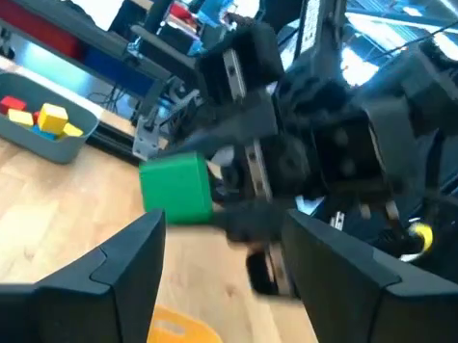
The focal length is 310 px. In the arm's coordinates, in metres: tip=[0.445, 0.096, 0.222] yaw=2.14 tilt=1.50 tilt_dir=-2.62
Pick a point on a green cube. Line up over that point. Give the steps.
Green cube: pixel (175, 177)
Where the gripper would land: below the image
Offset right in the image ≈ -0.016 m
Offset up in the image ≈ 0.048 m
Image right, in the arm's axes = (cos(yaw), sin(yaw)) = (cos(2.14), sin(2.14)) = (-0.539, 0.842)
Image up, in the arm's axes = (-sin(yaw), cos(yaw)) = (-0.842, -0.539)
Move = offset right × image right + offset up × image up = -0.016 × (-0.539, 0.842) + 0.048 × (-0.842, -0.539) = (-0.032, -0.039) m
Target = tip + move = (0.445, 0.096) + (-0.032, -0.039) = (0.413, 0.057) m
Length of the move = √((-0.032)² + (-0.039)²) = 0.050 m
Lined up already (within 0.02 m)? 0.050 ≥ 0.02, so no
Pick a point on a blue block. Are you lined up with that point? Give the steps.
Blue block: pixel (37, 131)
Where the gripper would land: below the image
Offset right in the image ≈ -0.172 m
Offset up in the image ≈ 0.336 m
Image right, in the arm's axes = (cos(yaw), sin(yaw)) = (cos(2.14), sin(2.14)) = (-0.539, 0.842)
Image up, in the arm's axes = (-sin(yaw), cos(yaw)) = (-0.842, -0.539)
Move = offset right × image right + offset up × image up = -0.172 × (-0.539, 0.842) + 0.336 × (-0.842, -0.539) = (-0.190, -0.326) m
Target = tip + move = (0.445, 0.096) + (-0.190, -0.326) = (0.255, -0.230) m
Length of the move = √((-0.190)² + (-0.326)²) = 0.377 m
Lined up (within 0.02 m)? 0.377 ≥ 0.02, so no
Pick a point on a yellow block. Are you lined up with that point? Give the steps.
Yellow block: pixel (52, 120)
Where the gripper would land: below the image
Offset right in the image ≈ -0.159 m
Offset up in the image ≈ 0.342 m
Image right, in the arm's axes = (cos(yaw), sin(yaw)) = (cos(2.14), sin(2.14)) = (-0.539, 0.842)
Image up, in the arm's axes = (-sin(yaw), cos(yaw)) = (-0.842, -0.539)
Move = offset right × image right + offset up × image up = -0.159 × (-0.539, 0.842) + 0.342 × (-0.842, -0.539) = (-0.202, -0.318) m
Target = tip + move = (0.445, 0.096) + (-0.202, -0.318) = (0.243, -0.222) m
Length of the move = √((-0.202)² + (-0.318)²) = 0.377 m
Lined up (within 0.02 m)? 0.377 ≥ 0.02, so no
